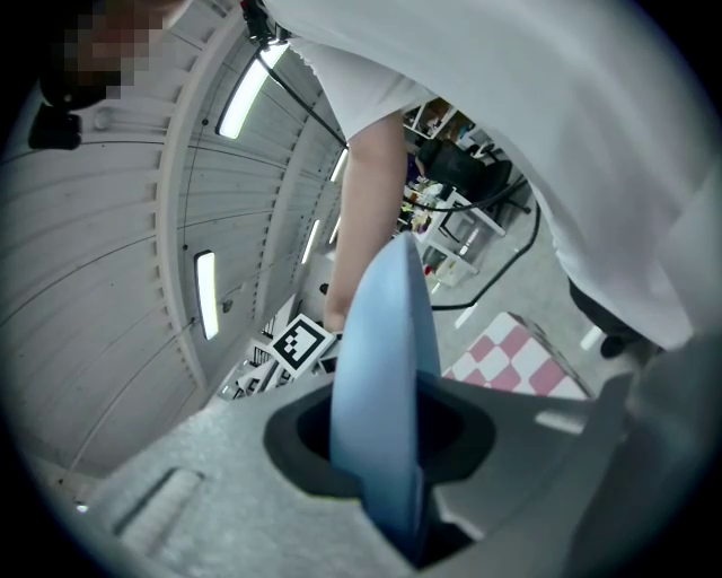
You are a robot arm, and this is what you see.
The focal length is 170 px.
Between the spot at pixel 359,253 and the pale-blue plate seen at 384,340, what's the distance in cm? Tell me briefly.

~17.2 cm

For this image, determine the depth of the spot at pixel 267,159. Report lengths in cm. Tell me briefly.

199.1 cm, roughly.

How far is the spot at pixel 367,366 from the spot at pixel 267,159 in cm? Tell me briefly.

roughly 314.2 cm

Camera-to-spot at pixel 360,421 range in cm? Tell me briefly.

6.6 cm or so.

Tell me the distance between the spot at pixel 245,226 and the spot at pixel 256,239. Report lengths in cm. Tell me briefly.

About 45.9 cm.

